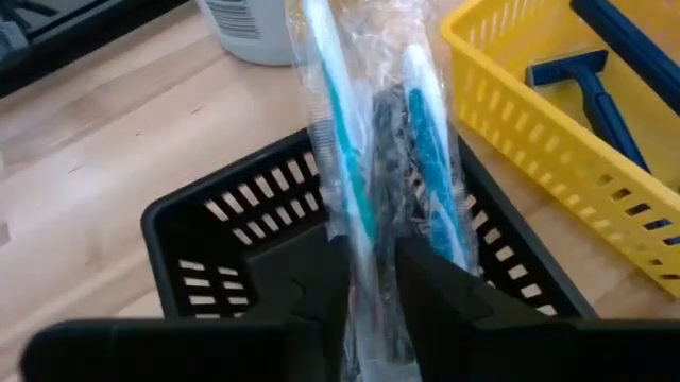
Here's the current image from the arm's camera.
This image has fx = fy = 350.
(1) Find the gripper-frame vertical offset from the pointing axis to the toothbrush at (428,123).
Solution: 1.6 in up
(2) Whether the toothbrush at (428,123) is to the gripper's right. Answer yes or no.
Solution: yes
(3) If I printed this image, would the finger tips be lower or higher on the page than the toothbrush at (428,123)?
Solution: lower
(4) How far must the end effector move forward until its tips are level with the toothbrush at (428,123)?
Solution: 0.3 in
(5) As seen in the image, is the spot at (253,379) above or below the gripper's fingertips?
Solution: below
